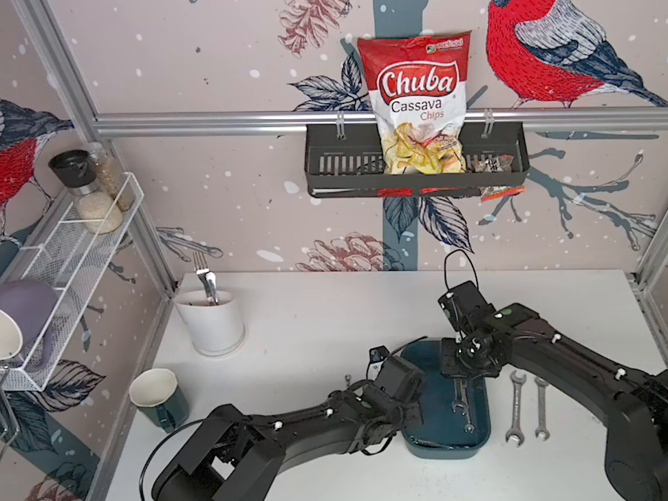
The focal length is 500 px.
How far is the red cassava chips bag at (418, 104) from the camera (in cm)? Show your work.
Endpoints: (370, 108), (465, 101)
Real span ≈ 16.1 cm
Span in the image = √((465 − 370)² + (108 − 101)²) = 95 px
Distance from the camera = focal length × real span ÷ span in the image = 500 × 16.1 ÷ 95 = 84.7 cm
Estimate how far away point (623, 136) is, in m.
1.018
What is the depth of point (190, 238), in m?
1.195
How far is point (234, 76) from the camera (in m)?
0.914
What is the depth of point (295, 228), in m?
1.188
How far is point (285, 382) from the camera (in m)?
1.029
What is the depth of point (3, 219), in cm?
76.8
